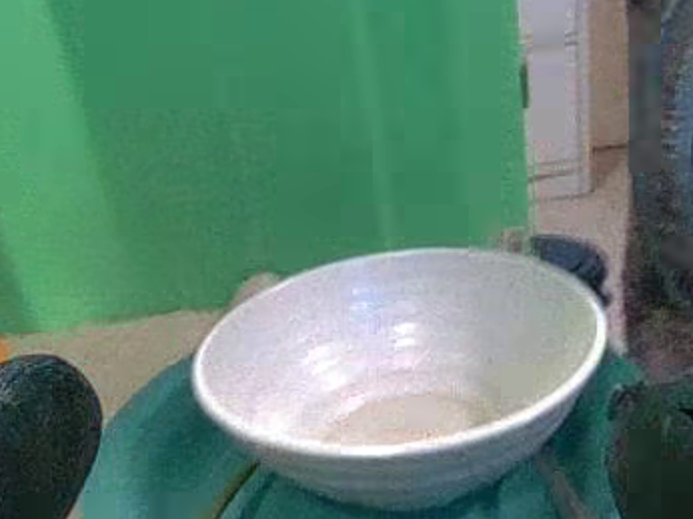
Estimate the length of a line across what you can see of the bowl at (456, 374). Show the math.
True span ≈ 12.9 cm
Edge pixels: (199, 403), (599, 359)
Apparent span = √((599 - 199)² + (403 - 359)²) = 402 px
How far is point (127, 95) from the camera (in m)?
0.446
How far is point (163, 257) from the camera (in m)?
0.490
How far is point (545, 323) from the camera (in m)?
0.306
